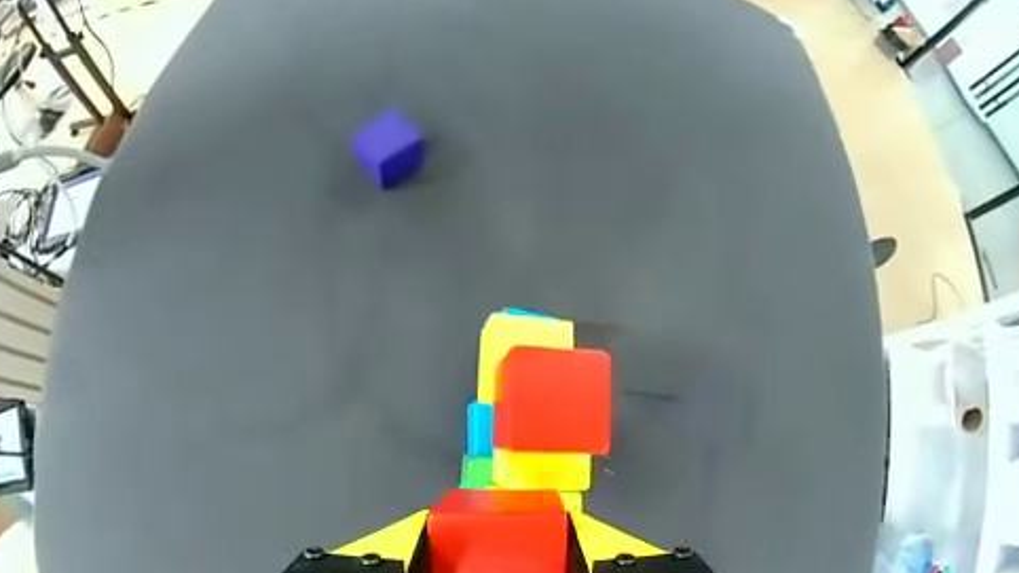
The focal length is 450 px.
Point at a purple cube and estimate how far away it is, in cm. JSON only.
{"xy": [390, 146], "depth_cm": 22.3}
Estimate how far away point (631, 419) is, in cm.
24.9
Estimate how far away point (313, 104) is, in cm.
25.2
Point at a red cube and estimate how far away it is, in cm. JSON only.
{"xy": [554, 392], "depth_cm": 12.1}
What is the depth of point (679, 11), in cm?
34.6
